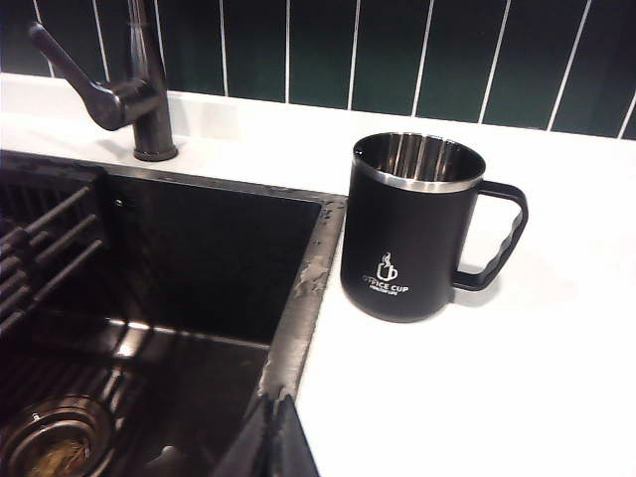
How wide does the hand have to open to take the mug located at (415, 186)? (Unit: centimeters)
11.1 cm
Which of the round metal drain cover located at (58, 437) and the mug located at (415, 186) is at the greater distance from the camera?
The round metal drain cover
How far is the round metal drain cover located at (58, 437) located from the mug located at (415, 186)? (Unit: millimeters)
435 mm
